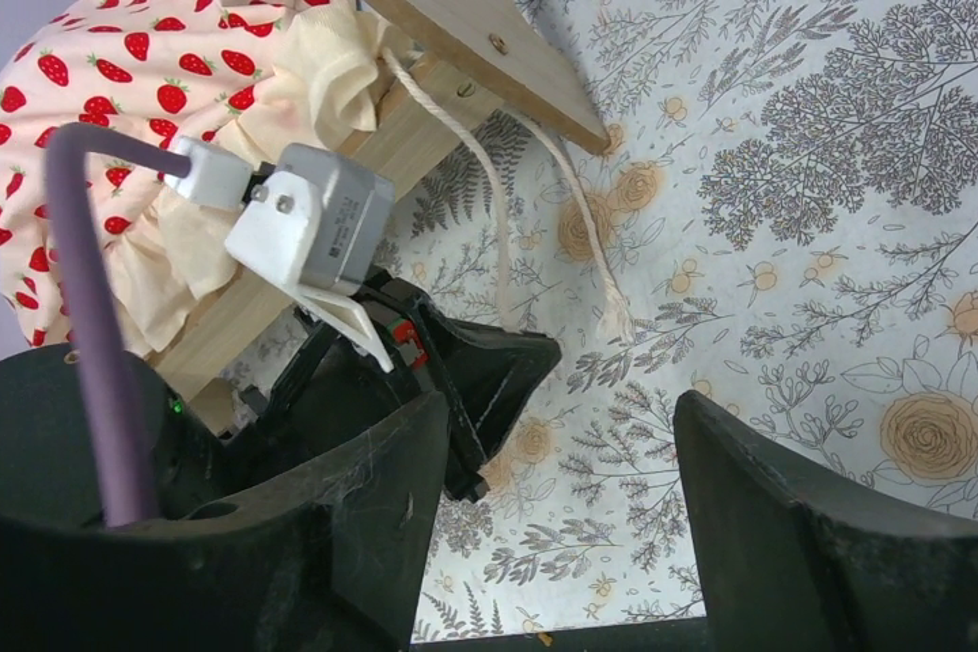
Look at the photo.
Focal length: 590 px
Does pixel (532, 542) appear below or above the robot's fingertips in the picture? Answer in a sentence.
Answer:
In the picture, pixel (532, 542) is below the robot's fingertips.
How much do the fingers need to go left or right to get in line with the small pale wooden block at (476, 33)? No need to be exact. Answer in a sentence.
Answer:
Seen from the wrist camera, the small pale wooden block at (476, 33) is offset from the fingertips by 4 centimeters to the left.
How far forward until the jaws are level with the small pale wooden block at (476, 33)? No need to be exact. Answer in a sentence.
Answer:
The forward distance from the fingertips along the gripper's axis to the small pale wooden block at (476, 33) is 21 centimeters.
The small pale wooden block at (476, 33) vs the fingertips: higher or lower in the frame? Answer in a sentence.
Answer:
The small pale wooden block at (476, 33) is higher in the frame.
